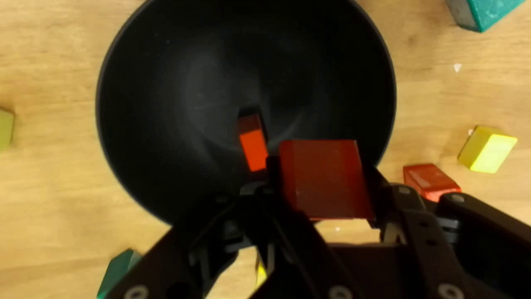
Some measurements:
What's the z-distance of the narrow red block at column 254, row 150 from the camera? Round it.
22 centimetres
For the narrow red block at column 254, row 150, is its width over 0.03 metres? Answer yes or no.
no
